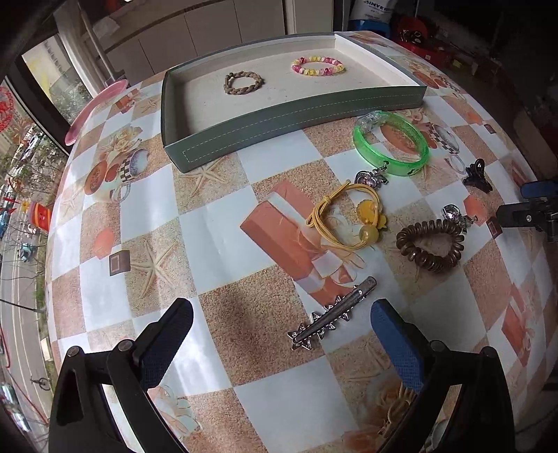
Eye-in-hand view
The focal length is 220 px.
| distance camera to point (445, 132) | 7 in |
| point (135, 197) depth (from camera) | 7 in |
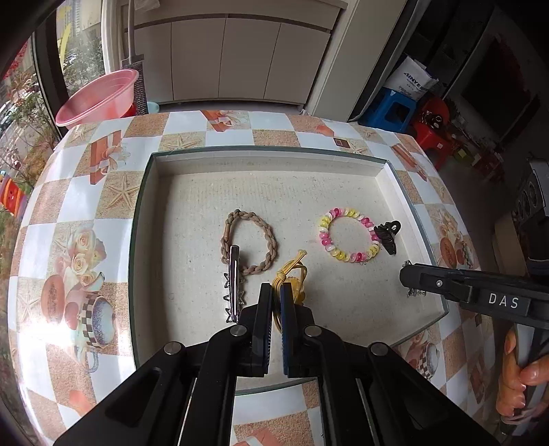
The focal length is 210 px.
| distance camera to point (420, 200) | 11 in |
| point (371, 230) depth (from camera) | 9 in |
